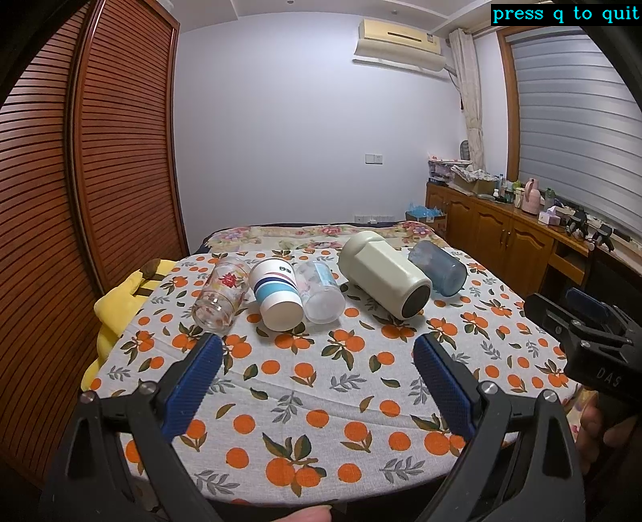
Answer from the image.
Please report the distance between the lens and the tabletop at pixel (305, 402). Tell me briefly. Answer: That's 214 millimeters.
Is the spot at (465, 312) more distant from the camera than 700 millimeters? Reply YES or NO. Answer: NO
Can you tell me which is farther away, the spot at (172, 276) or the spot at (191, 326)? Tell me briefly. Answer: I think the spot at (172, 276).
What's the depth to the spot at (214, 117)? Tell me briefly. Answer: Somewhere near 1799 millimeters.
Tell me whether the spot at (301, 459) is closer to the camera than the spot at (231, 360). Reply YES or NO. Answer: YES
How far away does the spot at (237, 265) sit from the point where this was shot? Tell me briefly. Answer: Estimated at 347 millimeters.
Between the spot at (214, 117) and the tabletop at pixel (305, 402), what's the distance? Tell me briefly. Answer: Roughly 2369 millimeters.
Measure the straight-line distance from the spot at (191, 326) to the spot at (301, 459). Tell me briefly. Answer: Around 235 millimeters, point to point.
